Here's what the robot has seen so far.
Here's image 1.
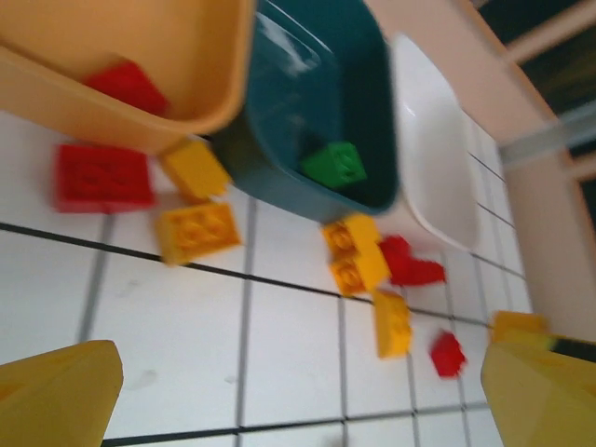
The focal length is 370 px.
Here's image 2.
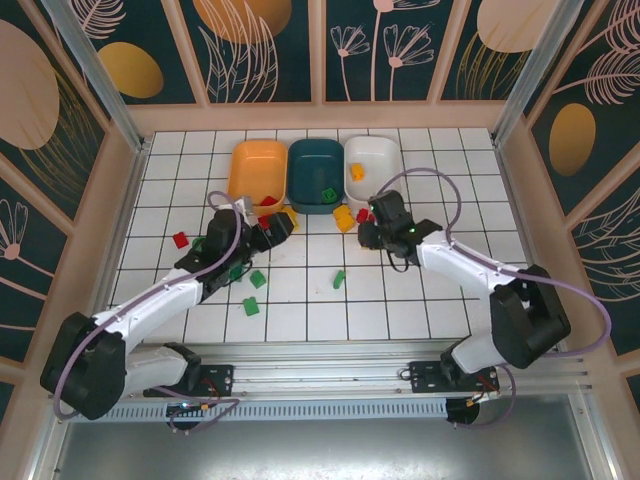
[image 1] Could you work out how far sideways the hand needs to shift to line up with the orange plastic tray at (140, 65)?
11.1 cm to the left, more or less.
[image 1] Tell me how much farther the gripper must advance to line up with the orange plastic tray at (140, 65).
Around 20.8 cm to go.
